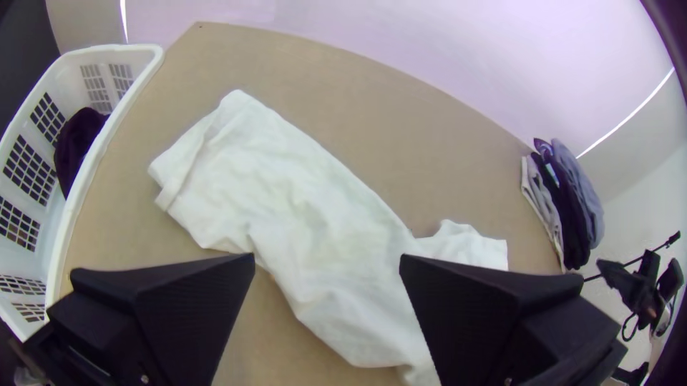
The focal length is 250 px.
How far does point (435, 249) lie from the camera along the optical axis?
0.268m

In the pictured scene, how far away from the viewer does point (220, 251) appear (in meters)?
0.243

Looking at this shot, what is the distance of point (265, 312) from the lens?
23.1 cm

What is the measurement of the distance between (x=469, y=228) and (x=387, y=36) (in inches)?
19.96

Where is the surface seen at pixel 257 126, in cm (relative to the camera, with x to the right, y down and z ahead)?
(-8.7, -9.1, 29.7)

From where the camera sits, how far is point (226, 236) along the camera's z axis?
0.814 ft

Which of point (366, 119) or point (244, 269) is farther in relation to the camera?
point (366, 119)

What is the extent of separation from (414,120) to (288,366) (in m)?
0.437

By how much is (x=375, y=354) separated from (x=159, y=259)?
0.234 meters

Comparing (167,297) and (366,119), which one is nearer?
(167,297)

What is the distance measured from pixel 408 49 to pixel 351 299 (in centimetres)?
61.6

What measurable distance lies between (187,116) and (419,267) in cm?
33.7

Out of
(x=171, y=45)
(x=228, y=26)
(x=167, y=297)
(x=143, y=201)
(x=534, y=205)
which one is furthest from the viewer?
(x=534, y=205)

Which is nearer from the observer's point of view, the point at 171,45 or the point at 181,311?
the point at 181,311

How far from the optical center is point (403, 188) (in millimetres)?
349

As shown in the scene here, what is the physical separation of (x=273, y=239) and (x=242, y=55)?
333mm

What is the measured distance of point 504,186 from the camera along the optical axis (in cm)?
44.8

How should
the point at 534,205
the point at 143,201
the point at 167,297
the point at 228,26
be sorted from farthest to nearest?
the point at 534,205
the point at 228,26
the point at 143,201
the point at 167,297

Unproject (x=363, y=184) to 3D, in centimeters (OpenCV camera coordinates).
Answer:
(4.9, -1.8, 32.0)

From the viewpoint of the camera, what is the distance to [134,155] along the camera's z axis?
0.247 meters

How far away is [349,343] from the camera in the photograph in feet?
0.625

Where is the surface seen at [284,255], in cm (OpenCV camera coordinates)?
(-4.4, 6.1, 25.4)

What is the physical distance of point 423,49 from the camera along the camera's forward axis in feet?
1.745
